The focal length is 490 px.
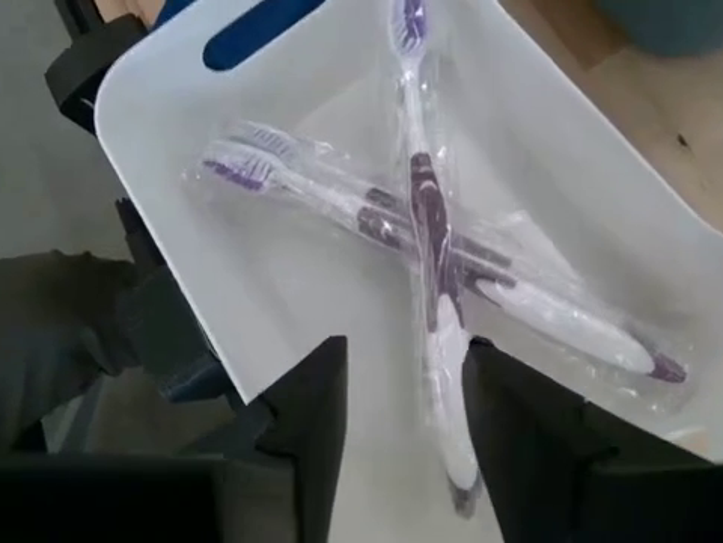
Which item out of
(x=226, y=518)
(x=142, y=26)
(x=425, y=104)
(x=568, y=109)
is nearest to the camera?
(x=226, y=518)

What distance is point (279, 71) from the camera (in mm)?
196

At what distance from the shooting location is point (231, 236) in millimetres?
200

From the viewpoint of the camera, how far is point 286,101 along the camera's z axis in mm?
207

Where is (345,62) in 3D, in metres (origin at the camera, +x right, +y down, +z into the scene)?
(-0.007, -0.090, 0.209)

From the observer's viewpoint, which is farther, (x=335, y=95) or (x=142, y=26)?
(x=142, y=26)

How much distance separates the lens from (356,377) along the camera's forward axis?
195 mm

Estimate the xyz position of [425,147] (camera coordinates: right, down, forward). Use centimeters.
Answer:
(2.3, -4.5, 17.7)

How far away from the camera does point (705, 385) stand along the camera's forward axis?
0.144 metres

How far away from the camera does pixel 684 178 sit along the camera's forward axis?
20.0 cm

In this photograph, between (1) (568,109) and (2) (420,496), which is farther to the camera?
(2) (420,496)

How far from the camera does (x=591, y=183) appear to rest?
0.567 ft

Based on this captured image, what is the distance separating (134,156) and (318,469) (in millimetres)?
128

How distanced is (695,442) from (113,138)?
0.633 feet

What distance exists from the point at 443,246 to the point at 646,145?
0.356 feet

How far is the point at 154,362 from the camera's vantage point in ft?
0.545

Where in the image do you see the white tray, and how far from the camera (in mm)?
[181, 91], 175 mm

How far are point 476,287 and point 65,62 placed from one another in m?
0.245
